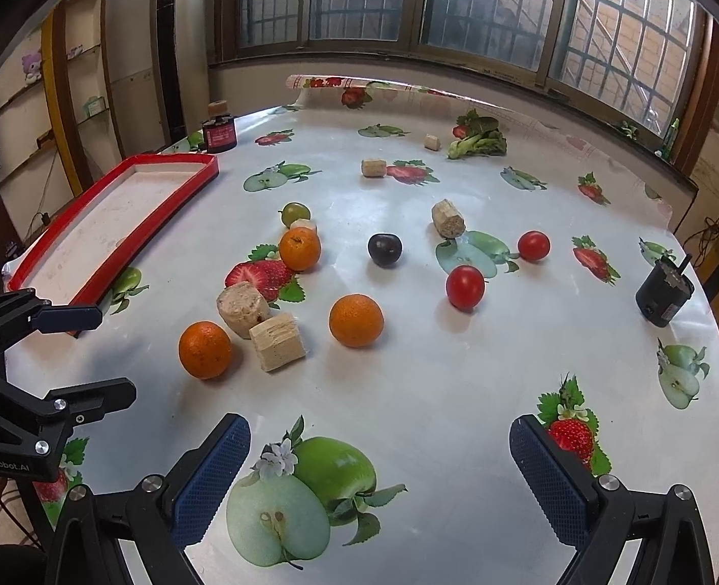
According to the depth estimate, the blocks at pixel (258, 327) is seven inches from the camera.
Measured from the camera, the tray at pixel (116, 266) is ten inches away.
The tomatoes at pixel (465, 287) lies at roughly nine inches from the camera.
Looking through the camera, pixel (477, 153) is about nineteen inches away.
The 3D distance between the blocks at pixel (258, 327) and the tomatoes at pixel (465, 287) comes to six inches.
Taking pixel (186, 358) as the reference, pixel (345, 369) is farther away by one inch.
